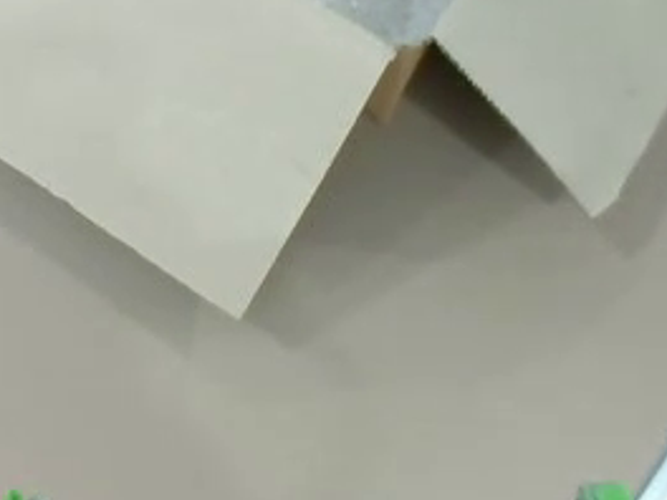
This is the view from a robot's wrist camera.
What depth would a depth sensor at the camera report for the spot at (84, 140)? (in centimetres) 36.4 cm
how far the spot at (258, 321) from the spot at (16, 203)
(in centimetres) 12.6 cm
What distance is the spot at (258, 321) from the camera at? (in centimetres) 40.5 cm
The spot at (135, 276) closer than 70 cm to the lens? yes
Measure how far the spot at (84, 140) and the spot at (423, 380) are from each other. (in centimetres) 18.0 cm
